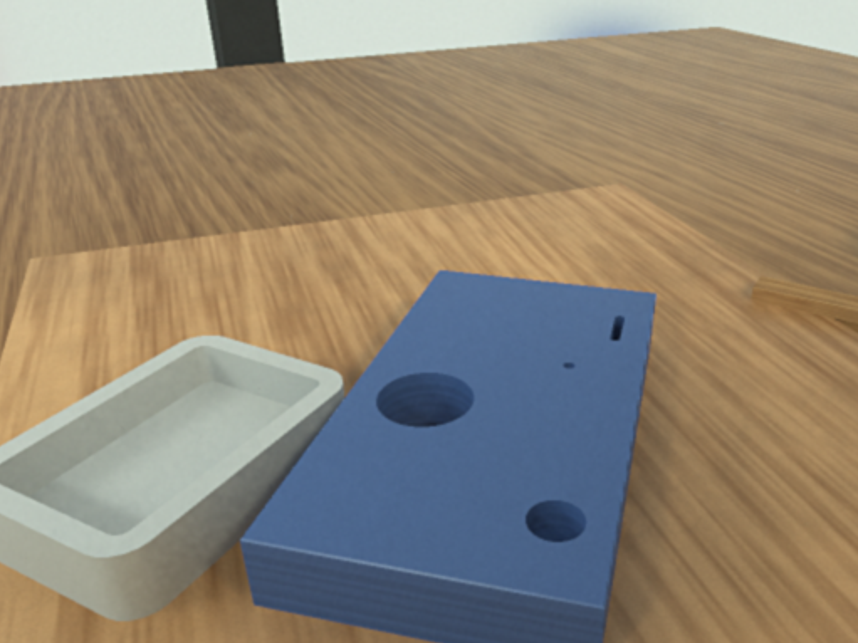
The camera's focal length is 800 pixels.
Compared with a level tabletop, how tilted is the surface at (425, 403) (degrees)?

Around 90 deg

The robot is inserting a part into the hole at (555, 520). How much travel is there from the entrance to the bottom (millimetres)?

Around 10 mm

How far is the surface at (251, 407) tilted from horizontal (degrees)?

Around 0 deg

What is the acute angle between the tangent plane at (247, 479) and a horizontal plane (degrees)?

Around 90 deg

